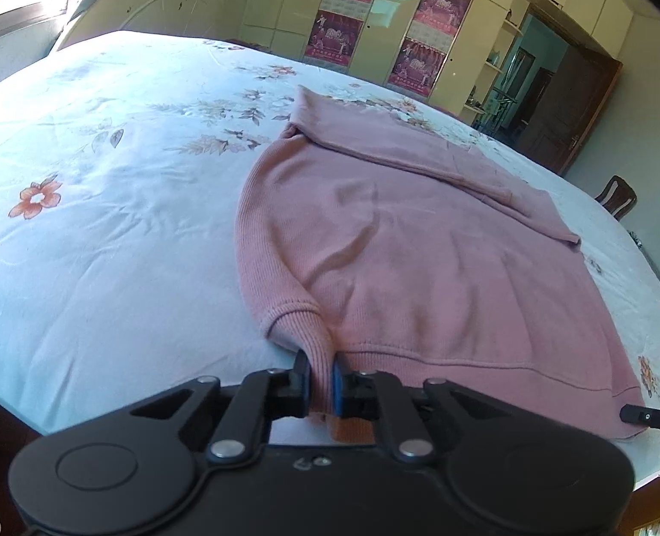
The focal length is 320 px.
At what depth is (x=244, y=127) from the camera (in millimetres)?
357

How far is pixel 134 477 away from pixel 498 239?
390 millimetres

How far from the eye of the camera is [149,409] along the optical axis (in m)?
0.071

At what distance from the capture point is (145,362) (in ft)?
0.459

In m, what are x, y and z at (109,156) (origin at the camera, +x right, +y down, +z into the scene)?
(-0.217, -0.113, 0.247)

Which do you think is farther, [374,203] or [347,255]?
[374,203]

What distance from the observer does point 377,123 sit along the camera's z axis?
482mm

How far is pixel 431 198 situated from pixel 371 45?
2.610m

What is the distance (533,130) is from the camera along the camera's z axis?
2959mm

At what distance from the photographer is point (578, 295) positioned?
325 mm

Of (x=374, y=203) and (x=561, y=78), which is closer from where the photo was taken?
(x=374, y=203)

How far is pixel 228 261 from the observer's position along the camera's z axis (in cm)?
20.4

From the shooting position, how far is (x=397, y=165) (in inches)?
15.06

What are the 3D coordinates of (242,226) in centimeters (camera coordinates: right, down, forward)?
(-6.2, -3.0, 22.0)

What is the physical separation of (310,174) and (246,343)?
0.198 meters

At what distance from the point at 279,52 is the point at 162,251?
2.834 meters

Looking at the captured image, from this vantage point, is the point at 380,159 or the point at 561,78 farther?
the point at 561,78

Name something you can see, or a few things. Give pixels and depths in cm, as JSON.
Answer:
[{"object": "flowered bed sheet", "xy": [117, 248], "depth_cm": 18.1}, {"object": "pink sweater", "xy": [417, 257], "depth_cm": 26.5}]
